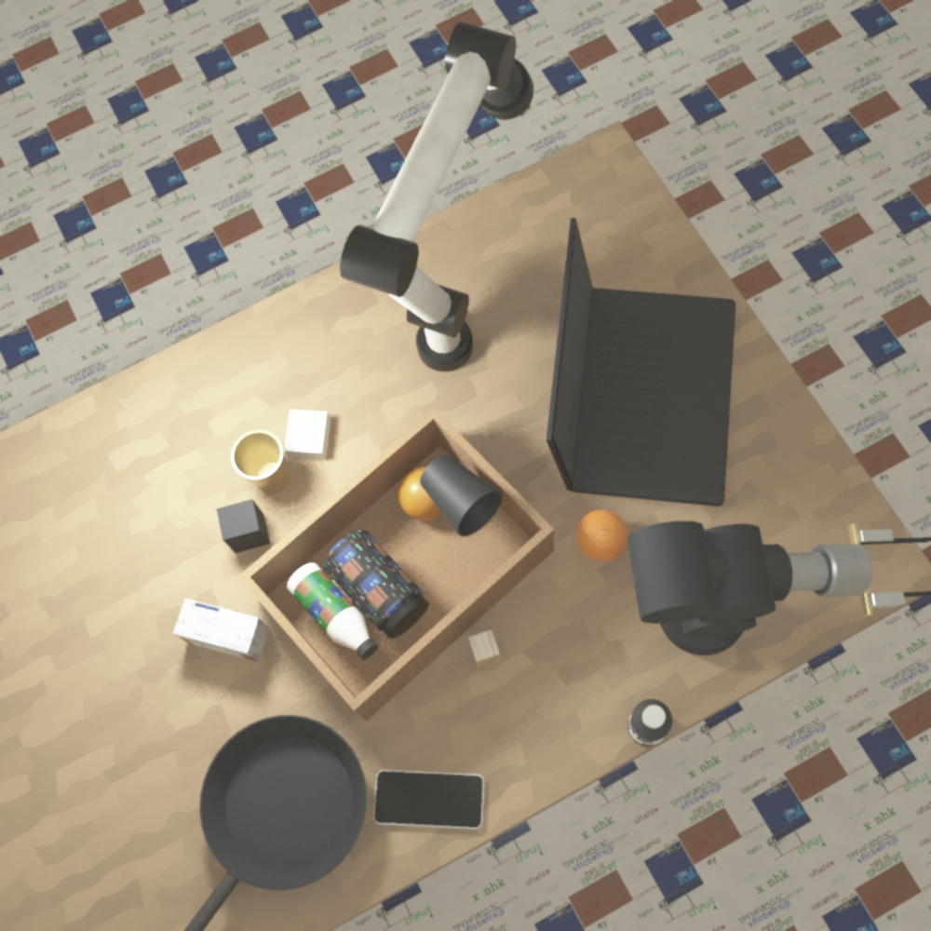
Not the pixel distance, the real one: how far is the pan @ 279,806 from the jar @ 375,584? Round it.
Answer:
0.4 m.
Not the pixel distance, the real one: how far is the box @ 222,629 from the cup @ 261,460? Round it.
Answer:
0.3 m.
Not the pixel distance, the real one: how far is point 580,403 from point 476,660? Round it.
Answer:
0.4 m.
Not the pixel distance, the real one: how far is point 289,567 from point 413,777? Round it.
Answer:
0.4 m.
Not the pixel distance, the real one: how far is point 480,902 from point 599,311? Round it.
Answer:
1.1 m.
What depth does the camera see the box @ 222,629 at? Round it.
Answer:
1.7 m.
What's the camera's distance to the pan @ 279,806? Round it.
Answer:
1.7 m.
